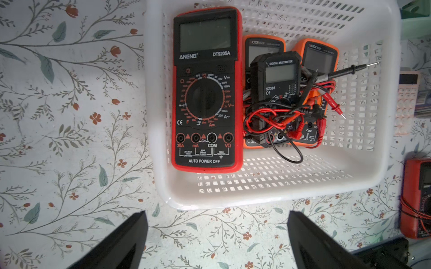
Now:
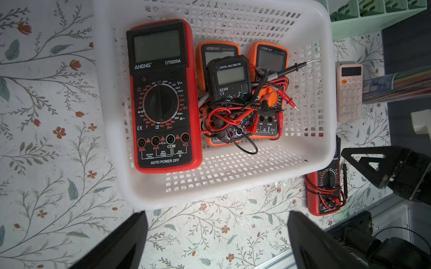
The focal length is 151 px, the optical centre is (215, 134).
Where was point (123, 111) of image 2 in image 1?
[165, 104]
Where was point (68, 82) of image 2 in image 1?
[107, 68]
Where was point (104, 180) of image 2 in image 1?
[133, 170]
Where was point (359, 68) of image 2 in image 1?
[416, 76]
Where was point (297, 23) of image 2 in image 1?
[357, 19]
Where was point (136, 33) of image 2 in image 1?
[184, 20]
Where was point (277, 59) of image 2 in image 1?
[325, 60]
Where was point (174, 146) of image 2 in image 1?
[215, 145]
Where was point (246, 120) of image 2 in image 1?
[289, 124]
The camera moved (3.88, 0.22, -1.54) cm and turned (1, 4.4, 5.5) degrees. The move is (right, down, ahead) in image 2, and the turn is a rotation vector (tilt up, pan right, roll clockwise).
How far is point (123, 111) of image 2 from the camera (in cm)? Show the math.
In image 1: (165, 104)
Lens distortion: small
With the camera's turn undone = (165, 104) rotated by (-1, -4.4, -5.5) degrees = (149, 111)
Disparity in x = 149 − 123 = 26 px
Pixels from centre = 149 − 215 = -66 px
Depth = (focal length × move right − pixels from centre × move ahead) ÷ disparity = (151 × 3.88 − (-66) × (-1.54)) ÷ 26 = (585.88 − 101.64) ÷ 26 = 484.24 ÷ 26 = 18.6 cm
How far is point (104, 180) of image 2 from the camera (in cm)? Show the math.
In image 1: (133, 170)
Lens distortion: small
With the camera's turn undone = (133, 170) rotated by (-1, -4.4, -5.5) degrees = (121, 183)
Disparity in x = 121 − 104 = 17 px
Pixels from centre = 121 − 215 = -94 px
Depth = (focal length × move right − pixels from centre × move ahead) ÷ disparity = (151 × 3.88 − (-94) × (-1.54)) ÷ 17 = (585.88 − 144.76) ÷ 17 = 441.12 ÷ 17 = 25.9 cm
